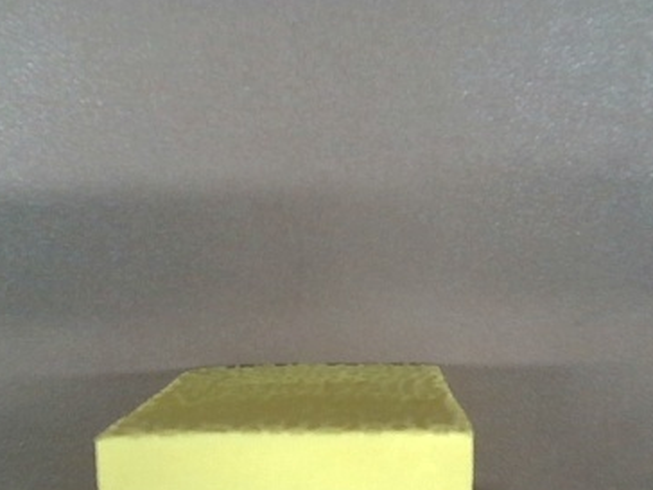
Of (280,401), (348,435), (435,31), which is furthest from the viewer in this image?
(435,31)

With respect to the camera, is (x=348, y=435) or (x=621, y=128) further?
(x=621, y=128)

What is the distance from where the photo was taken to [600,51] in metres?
0.151

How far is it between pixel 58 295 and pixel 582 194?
123 millimetres

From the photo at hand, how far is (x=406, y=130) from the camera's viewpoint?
6.13 inches

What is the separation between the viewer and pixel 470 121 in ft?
0.507

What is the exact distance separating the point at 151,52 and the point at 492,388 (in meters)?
0.109

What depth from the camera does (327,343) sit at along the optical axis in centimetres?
16.3

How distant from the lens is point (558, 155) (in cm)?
15.4

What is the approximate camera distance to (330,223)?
159mm

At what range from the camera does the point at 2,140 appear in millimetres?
161

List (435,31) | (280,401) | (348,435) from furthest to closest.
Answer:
1. (435,31)
2. (280,401)
3. (348,435)

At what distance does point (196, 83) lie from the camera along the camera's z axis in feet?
0.516

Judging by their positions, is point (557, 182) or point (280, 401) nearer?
point (280, 401)

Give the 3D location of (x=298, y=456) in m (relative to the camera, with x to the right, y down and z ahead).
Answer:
(-0.004, 0.032, 0.102)

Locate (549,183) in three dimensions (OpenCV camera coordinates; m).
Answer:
(0.050, -0.014, 0.155)

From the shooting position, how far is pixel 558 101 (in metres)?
0.153

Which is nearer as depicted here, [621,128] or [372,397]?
[372,397]

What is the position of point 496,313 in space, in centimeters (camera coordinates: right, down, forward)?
(4.0, 1.6, 16.0)

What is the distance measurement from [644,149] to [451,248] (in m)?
0.048

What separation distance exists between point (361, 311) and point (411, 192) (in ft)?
0.097

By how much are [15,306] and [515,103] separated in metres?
0.125

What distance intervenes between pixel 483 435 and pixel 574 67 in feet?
0.286
